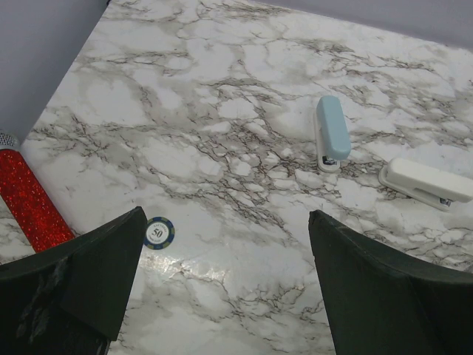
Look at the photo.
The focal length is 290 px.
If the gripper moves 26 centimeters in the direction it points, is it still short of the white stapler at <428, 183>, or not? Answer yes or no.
no
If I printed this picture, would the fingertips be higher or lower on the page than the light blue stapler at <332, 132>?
lower
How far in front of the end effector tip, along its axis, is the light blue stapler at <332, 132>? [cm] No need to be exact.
21 centimeters
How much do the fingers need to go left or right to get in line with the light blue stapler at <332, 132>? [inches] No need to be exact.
right: 5 inches
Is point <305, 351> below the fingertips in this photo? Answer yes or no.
yes
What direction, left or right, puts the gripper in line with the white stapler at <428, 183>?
right
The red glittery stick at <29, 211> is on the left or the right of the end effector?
left
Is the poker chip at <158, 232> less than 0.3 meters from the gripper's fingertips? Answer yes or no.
yes
